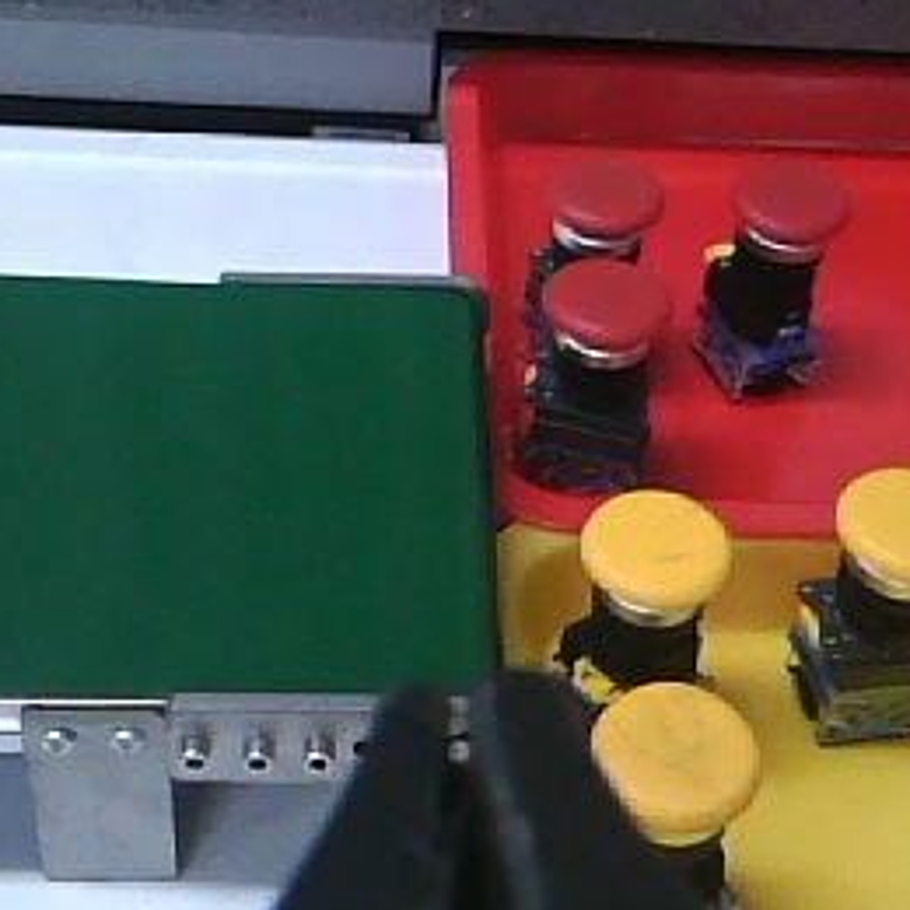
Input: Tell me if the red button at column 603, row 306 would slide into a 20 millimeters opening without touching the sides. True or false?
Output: False.
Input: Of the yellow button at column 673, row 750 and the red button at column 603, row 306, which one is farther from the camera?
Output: The red button.
